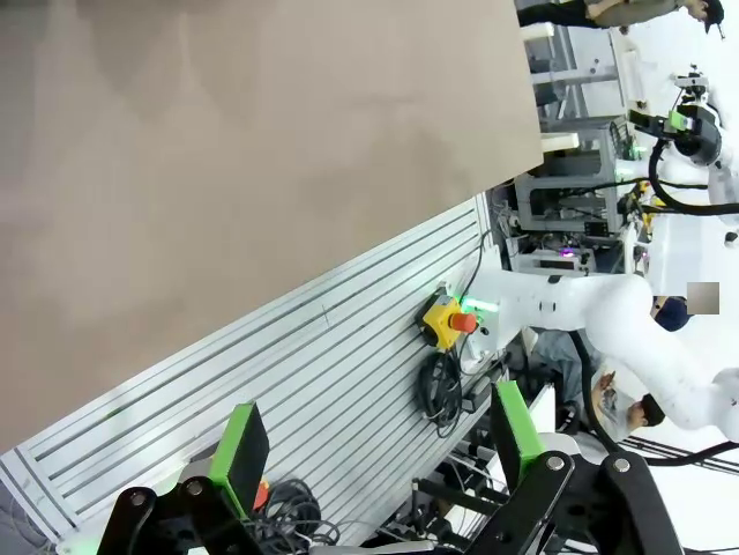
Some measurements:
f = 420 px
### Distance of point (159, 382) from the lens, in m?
About 0.470 m.

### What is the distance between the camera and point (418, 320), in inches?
About 32.4 in.

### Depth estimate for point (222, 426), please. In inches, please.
About 21.1 in.

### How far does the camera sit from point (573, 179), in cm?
About 233.2 cm.

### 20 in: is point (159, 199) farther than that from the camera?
Nope.

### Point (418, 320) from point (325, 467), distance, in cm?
About 33.3 cm.

